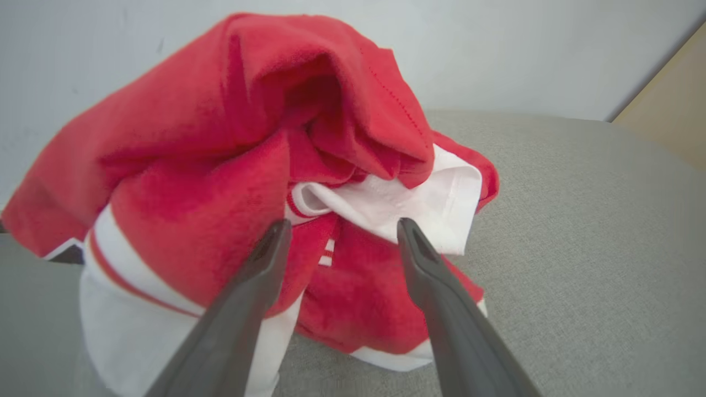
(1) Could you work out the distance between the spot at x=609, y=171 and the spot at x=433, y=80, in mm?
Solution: around 310 mm
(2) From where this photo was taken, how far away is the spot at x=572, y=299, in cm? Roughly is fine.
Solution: around 17 cm
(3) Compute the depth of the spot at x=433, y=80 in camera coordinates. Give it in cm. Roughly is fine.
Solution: around 49 cm
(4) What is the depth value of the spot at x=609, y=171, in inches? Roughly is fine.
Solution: around 13 in
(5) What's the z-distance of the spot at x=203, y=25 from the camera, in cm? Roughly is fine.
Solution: around 34 cm
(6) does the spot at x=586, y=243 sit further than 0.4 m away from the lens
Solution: no
